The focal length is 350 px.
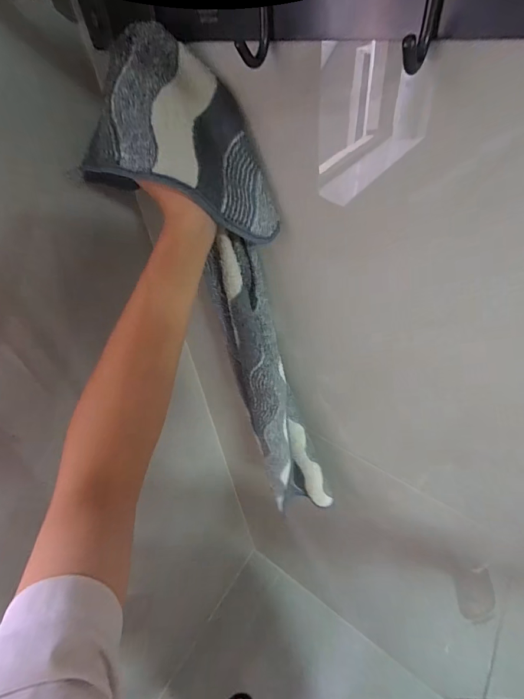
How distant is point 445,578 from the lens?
1.316m

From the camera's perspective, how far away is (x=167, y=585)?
4.184ft

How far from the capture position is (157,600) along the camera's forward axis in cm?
124.5

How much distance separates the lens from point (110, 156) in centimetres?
27.3

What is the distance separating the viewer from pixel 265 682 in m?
1.243

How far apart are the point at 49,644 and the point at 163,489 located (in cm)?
124.8

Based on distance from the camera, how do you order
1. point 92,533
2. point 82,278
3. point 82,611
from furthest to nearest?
point 82,278
point 92,533
point 82,611

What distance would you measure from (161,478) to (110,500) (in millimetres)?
1166

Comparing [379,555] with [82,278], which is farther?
[379,555]

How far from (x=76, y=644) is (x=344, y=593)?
4.772 ft

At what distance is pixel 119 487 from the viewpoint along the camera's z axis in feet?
0.949

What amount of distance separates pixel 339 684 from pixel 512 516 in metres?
0.906

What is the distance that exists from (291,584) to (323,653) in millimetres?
233

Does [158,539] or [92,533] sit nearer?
[92,533]

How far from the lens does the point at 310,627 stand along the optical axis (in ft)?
4.353

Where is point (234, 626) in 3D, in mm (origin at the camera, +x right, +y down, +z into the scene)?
(-103, 1036, 1320)

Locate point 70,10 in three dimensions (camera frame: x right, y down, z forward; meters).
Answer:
(-0.165, -0.291, 0.303)

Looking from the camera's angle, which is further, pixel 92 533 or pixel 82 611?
pixel 92 533

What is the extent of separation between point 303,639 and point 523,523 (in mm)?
932

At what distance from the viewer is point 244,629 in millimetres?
1321

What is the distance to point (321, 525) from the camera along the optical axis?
1.430 metres

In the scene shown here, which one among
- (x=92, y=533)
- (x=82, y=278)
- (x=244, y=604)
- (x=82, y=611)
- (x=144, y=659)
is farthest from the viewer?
(x=244, y=604)

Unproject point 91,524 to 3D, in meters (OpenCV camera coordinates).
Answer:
(-0.130, 0.133, 0.269)
